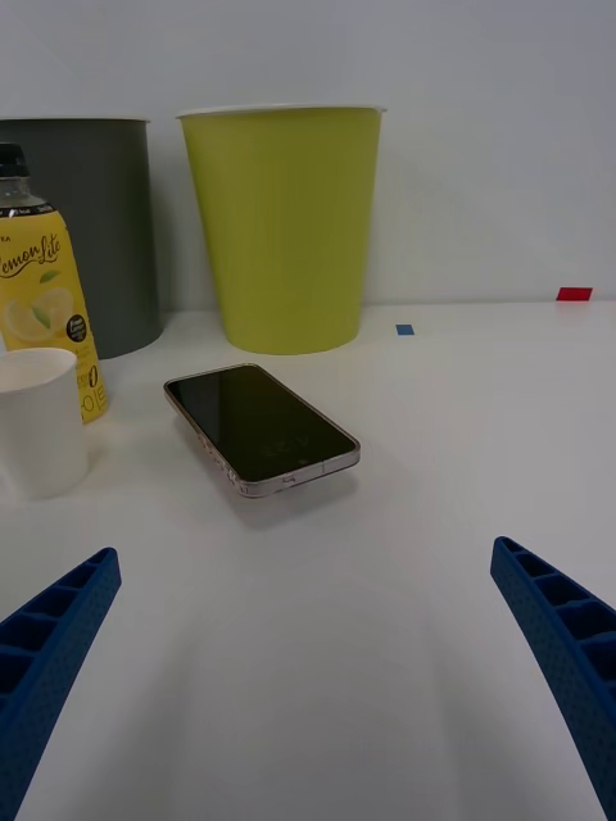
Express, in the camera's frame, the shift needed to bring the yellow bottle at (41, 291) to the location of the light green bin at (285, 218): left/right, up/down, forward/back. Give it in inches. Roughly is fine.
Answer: 7 inches to the right, 4 inches up, 4 inches forward
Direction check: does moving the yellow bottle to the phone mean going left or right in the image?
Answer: Right
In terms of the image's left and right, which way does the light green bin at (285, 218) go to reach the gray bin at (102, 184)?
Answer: Left
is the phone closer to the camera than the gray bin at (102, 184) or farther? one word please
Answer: Closer
